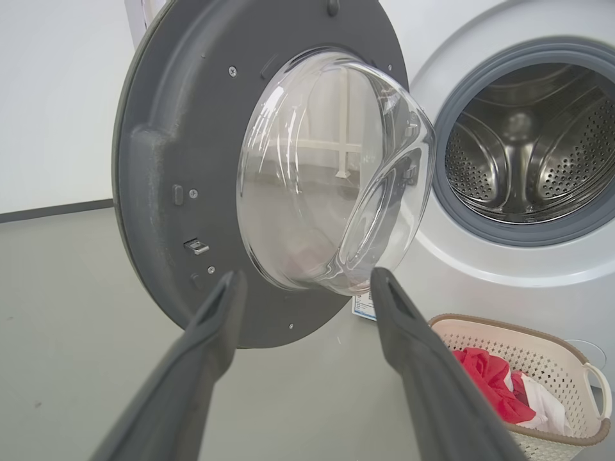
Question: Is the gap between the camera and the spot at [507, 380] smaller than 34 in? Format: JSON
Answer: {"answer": true}

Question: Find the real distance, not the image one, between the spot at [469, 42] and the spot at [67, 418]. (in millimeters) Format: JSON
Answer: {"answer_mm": 959}

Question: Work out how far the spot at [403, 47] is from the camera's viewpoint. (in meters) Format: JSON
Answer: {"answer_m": 0.484}

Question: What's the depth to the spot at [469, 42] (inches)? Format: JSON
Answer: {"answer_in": 17.8}

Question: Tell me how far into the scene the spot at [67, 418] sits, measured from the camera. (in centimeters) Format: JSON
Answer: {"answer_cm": 59.5}

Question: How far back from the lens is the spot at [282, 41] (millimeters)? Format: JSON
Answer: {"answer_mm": 277}

